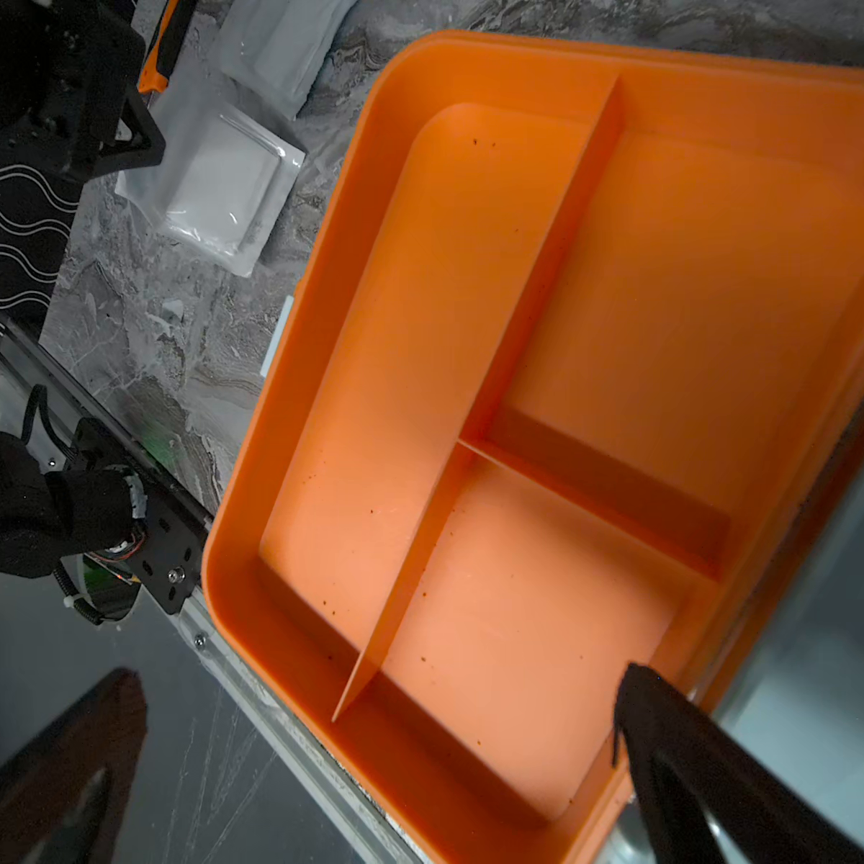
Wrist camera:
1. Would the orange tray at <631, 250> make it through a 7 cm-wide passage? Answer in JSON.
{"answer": false}
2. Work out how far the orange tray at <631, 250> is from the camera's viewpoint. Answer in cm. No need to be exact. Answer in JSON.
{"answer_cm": 15}
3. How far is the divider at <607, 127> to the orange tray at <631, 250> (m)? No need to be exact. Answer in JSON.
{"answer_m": 0.03}
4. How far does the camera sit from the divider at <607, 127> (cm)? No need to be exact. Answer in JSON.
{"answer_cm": 14}
